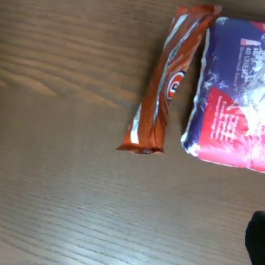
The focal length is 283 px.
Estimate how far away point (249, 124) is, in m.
0.241
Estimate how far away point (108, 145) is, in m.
0.316
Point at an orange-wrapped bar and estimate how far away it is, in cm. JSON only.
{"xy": [168, 80], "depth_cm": 29.0}
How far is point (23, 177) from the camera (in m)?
0.325
